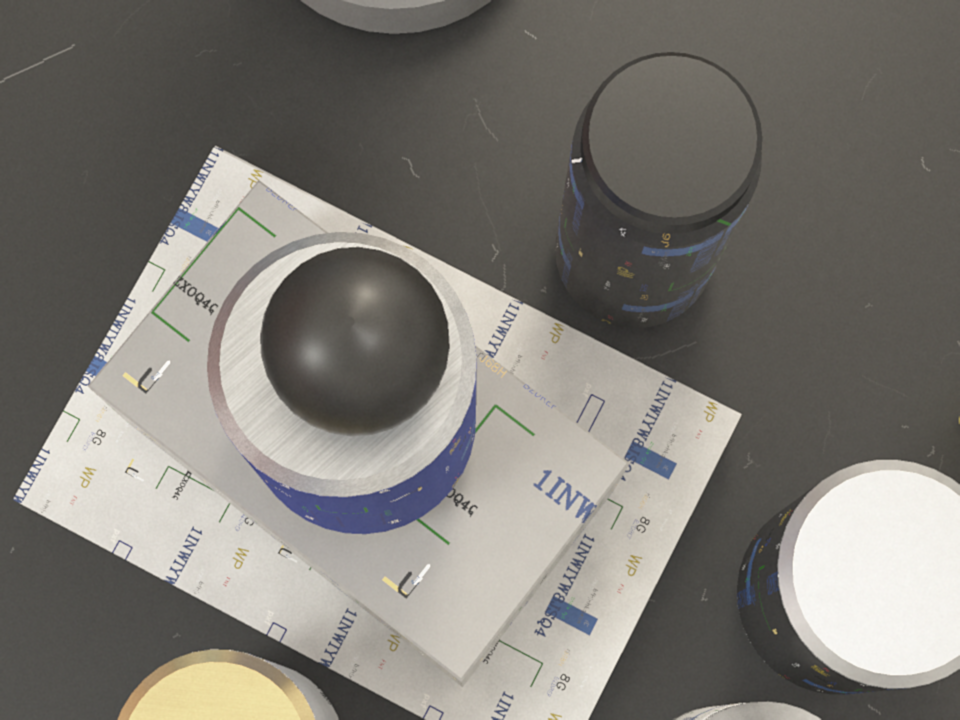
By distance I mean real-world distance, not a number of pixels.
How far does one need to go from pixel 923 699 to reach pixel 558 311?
7.91 inches

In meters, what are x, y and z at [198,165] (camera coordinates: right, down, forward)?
(-0.111, -0.076, 0.770)

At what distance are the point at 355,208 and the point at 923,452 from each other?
23.9 centimetres

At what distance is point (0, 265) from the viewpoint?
2.501ft

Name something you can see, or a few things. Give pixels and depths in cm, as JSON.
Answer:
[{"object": "can", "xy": [858, 581], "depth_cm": 63.1}, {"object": "ball", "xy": [355, 341], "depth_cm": 48.5}]

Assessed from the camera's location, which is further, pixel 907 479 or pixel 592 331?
pixel 592 331

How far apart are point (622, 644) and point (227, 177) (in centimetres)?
22.7

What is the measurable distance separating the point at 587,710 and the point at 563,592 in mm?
43

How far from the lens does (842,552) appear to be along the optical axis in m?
0.633

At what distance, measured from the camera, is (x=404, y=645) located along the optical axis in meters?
0.703

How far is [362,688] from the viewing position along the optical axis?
2.403ft

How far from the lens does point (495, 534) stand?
2.083ft

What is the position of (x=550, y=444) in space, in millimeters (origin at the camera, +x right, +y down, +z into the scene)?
(23, 28, 641)

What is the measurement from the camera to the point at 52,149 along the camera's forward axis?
771mm

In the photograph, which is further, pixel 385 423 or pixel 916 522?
pixel 916 522

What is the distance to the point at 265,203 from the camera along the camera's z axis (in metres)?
0.655

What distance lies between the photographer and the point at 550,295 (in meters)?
0.761

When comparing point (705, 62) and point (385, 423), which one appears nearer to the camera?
point (385, 423)
